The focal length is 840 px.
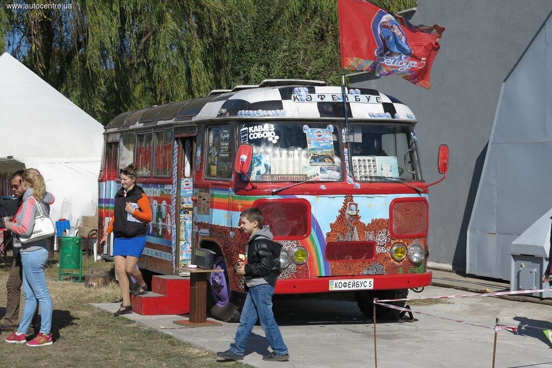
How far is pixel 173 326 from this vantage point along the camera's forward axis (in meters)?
10.3

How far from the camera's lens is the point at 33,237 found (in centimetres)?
884

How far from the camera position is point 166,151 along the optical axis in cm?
1261

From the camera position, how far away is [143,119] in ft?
45.3

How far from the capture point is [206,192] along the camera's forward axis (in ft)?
36.5

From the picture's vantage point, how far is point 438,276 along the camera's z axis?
1623 cm

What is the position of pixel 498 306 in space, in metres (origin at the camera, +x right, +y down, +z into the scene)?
(3.32, 1.83, 12.58)

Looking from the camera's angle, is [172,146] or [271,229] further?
[172,146]

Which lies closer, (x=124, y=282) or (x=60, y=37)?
(x=124, y=282)

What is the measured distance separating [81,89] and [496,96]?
39.6 ft

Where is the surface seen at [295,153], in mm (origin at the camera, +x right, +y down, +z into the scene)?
(231, -371, 10188)

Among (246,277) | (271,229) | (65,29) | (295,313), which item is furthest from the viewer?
(65,29)

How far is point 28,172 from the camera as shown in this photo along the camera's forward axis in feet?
30.0

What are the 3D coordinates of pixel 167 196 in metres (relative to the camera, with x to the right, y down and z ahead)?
(-1.60, 0.19, 12.41)

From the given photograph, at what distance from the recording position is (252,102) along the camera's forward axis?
10359mm

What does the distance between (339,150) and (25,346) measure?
430 cm

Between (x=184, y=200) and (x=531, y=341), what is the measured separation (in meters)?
5.15

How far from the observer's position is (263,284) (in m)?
8.16

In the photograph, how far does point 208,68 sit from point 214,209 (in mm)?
13691

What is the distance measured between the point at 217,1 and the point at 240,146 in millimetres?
15412

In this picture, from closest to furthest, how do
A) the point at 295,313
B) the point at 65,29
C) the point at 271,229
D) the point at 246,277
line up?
the point at 246,277 < the point at 271,229 < the point at 295,313 < the point at 65,29

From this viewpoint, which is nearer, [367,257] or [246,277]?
[246,277]

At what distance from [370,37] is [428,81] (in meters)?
1.05
